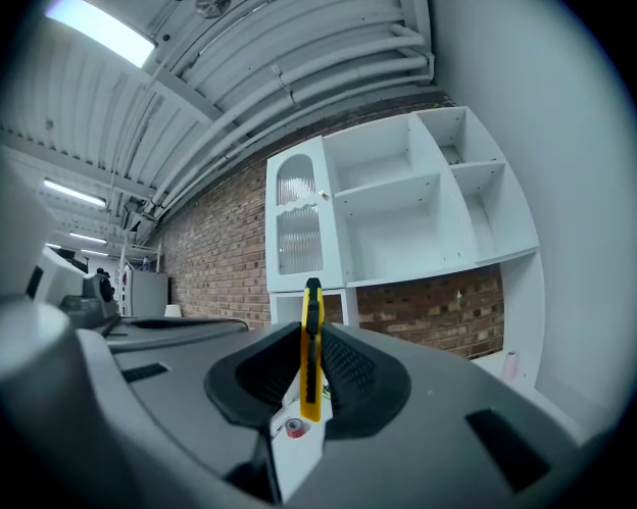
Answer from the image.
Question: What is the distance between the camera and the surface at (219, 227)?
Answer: 1.261 m

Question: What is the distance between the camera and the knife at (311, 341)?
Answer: 0.113 m

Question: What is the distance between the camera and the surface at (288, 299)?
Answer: 0.641 m

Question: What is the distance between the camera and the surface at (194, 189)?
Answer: 1.605 m

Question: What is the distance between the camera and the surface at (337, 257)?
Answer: 0.482 m

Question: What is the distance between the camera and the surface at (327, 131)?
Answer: 0.968 m

